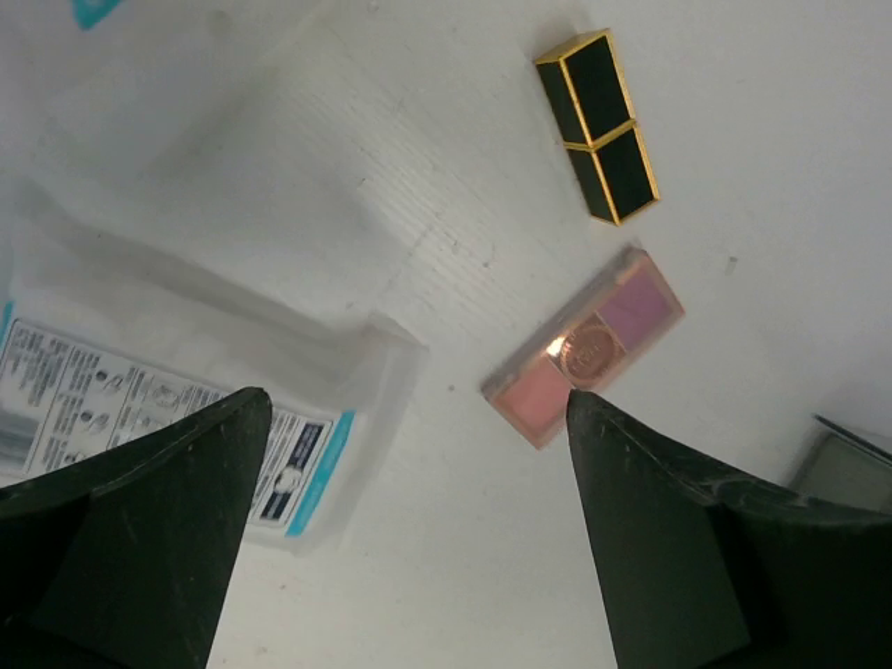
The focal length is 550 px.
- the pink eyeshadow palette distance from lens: 11 inches
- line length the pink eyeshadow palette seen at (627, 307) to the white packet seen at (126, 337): 9 inches
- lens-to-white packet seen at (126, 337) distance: 8 inches
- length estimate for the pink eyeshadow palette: 4 inches
